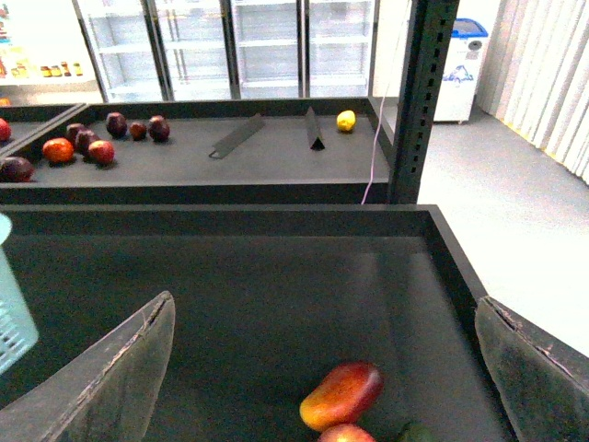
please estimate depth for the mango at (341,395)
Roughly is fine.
about 453mm

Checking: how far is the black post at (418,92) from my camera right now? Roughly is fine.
about 673mm

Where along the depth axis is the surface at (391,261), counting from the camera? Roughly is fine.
about 750mm

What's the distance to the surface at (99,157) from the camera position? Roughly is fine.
about 1146mm

